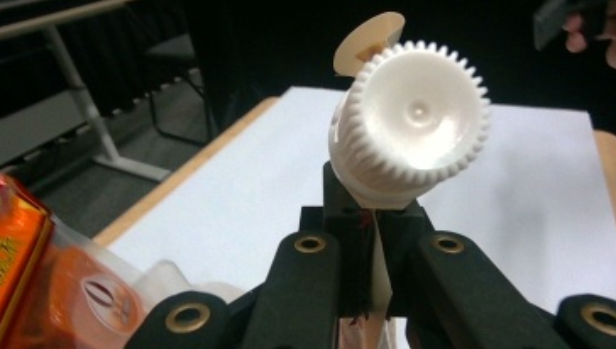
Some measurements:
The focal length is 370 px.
the spot at (105, 144) observed depth: 173 cm.
Euclidean the spot at (510, 107)–the spot at (310, 43): 91 cm.
lens-to-spot at (567, 27) distance: 29 cm.
3D dist the spot at (327, 38) to the spot at (276, 177): 94 cm.
line length the spot at (364, 104) to the spot at (567, 27): 32 cm.
the spot at (364, 104) distance to camera: 7 cm.
more distant: the spot at (276, 177) or the spot at (327, 38): The spot at (327, 38).
